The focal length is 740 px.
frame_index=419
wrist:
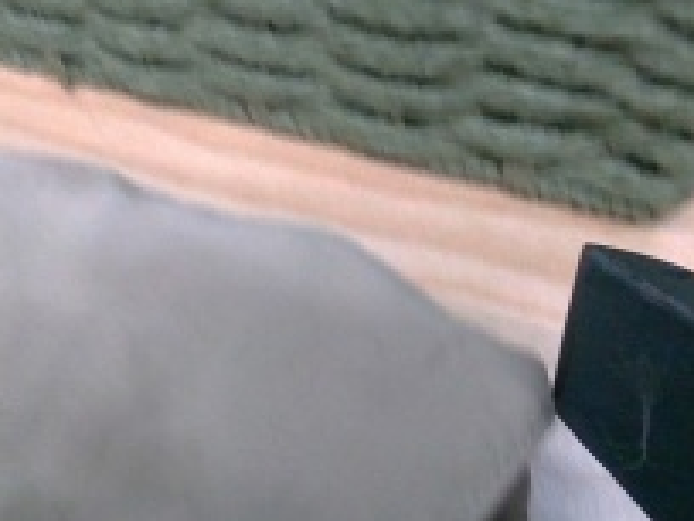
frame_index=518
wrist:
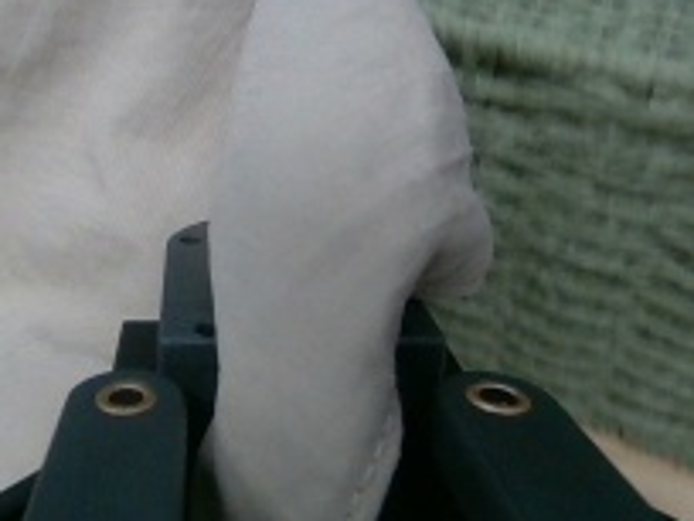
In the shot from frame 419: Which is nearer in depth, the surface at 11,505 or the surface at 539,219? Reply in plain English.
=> Going with the surface at 11,505.
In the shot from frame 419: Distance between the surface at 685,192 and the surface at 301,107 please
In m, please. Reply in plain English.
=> ~0.074 m
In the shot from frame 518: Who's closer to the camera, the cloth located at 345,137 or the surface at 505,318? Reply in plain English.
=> The cloth located at 345,137 is in front.
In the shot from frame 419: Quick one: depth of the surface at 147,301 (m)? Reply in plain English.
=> Close to 0.135 m.
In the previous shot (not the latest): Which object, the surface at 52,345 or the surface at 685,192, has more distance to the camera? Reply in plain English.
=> My answer is the surface at 685,192.
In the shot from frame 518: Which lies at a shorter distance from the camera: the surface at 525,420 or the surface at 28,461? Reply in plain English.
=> The surface at 525,420, it seems.
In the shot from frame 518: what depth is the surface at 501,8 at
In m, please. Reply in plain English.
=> Close to 0.354 m.
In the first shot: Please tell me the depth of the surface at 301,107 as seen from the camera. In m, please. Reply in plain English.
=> Somewhere near 0.158 m.
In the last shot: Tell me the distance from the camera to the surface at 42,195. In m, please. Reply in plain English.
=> Around 0.137 m.
